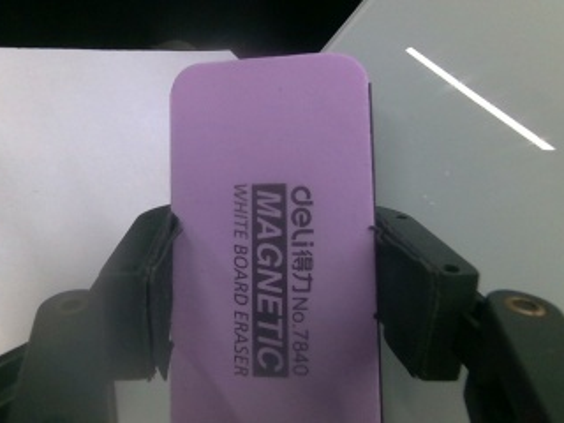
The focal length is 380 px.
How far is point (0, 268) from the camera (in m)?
0.22
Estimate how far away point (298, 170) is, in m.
0.08
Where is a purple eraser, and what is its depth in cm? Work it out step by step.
Position in the image: (275, 356)
Opposite edges: (178, 238), (372, 238)
Size in pixels = 372 - 178 = 194 px
Physical size ≈ 4.1 cm
Depth = focal length · physical size / size in pixels = 380 · 4.1 / 194 = 8.0 cm
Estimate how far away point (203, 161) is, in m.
0.09
